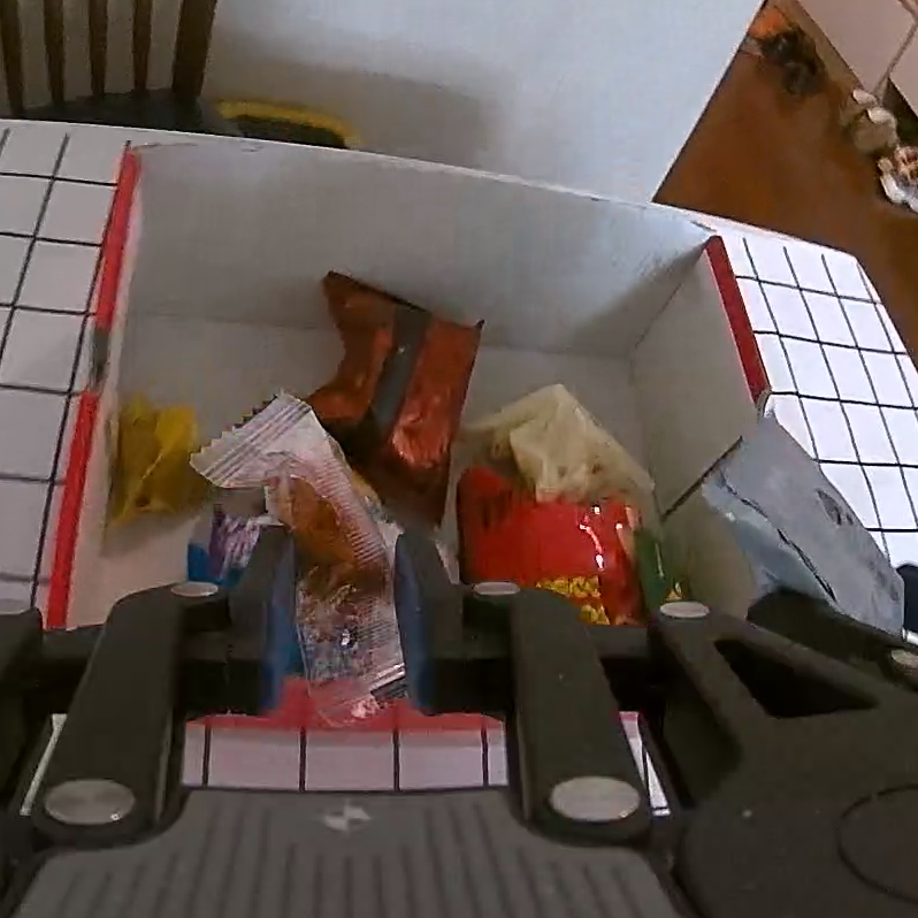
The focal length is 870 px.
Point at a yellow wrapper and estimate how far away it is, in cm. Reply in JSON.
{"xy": [152, 457], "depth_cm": 34.7}
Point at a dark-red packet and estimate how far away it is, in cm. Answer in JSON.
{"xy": [405, 382], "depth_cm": 37.7}
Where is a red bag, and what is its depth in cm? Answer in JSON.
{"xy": [555, 549], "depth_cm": 32.5}
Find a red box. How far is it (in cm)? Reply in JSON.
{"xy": [89, 451], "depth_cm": 26.7}
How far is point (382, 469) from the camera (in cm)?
37.6
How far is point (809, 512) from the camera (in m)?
0.182
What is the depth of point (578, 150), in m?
1.382
